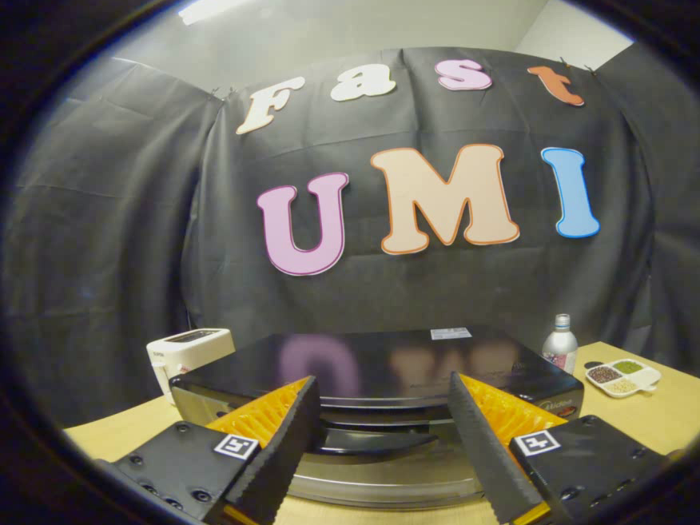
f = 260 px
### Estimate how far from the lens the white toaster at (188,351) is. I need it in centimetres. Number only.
41.1

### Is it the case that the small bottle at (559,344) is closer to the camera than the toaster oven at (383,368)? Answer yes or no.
no

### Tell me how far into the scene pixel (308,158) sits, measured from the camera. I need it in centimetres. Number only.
72.6

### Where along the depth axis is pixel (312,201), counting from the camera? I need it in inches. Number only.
28.1

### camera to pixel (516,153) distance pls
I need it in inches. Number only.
21.5

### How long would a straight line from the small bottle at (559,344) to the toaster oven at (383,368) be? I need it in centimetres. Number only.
32.4

